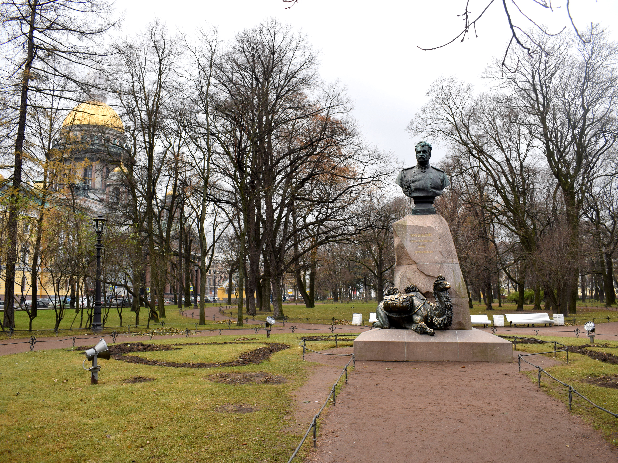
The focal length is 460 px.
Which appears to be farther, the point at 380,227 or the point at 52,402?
the point at 380,227

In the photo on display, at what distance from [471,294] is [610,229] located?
59.3 feet

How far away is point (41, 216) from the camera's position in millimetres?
19939

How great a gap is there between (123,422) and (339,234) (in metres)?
22.7

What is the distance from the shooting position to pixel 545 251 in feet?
97.9

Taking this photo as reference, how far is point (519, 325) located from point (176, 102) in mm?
24695

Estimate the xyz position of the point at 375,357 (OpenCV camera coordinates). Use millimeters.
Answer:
(1717, 3266, 11892)

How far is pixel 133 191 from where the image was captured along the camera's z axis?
26.9 metres

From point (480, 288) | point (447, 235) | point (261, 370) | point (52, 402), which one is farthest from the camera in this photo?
point (480, 288)

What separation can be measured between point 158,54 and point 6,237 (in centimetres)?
1424

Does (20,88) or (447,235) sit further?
(20,88)

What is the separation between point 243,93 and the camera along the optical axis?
27.5 meters

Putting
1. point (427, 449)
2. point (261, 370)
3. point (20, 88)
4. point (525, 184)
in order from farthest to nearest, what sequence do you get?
point (525, 184), point (20, 88), point (261, 370), point (427, 449)

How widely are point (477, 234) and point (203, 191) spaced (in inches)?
837

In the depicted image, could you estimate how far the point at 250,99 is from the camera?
2633 centimetres

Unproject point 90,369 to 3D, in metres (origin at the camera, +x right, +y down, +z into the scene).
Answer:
(-4.35, 2.75, 9.10)

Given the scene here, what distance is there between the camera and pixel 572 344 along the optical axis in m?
15.4

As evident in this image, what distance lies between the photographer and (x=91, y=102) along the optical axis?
20542mm

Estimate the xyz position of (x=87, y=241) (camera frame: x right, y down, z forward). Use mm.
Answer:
(-10407, 481, 21477)

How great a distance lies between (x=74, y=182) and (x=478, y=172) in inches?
1199

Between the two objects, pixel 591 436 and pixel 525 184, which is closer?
pixel 591 436

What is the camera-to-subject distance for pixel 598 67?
92.8ft

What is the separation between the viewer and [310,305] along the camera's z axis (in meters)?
47.2
